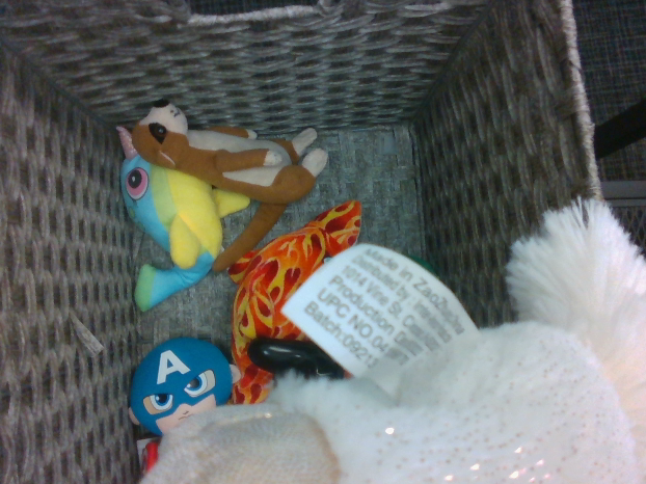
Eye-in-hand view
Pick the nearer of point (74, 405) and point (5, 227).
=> Point (5, 227).
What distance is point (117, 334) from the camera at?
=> 39.2 cm.
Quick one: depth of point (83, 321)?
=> 34.4 cm.
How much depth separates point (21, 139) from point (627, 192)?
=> 35.9 cm.
